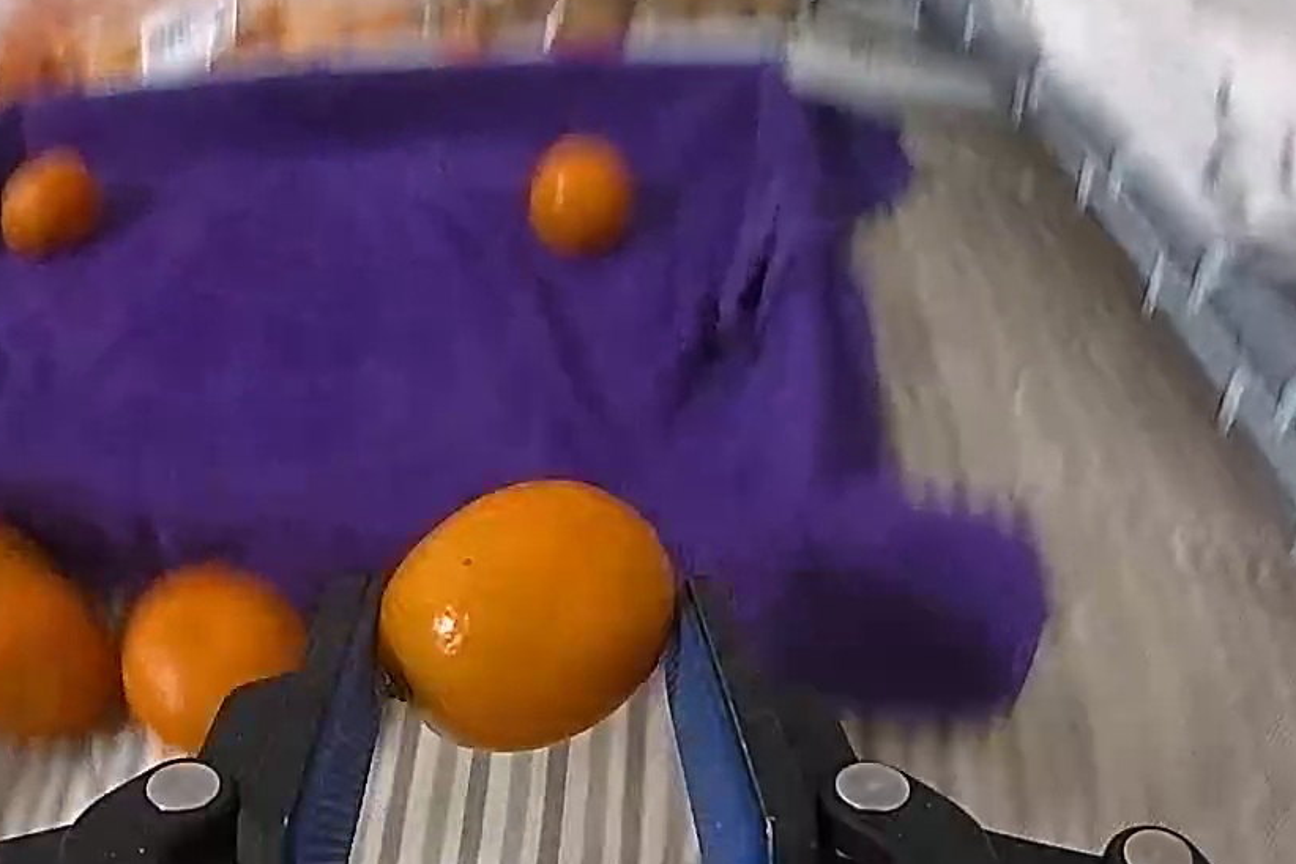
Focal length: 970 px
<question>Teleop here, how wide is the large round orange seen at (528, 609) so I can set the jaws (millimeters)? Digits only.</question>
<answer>33</answer>
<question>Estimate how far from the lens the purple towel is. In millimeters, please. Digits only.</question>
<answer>285</answer>
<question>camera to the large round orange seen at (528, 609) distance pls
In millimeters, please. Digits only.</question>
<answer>101</answer>
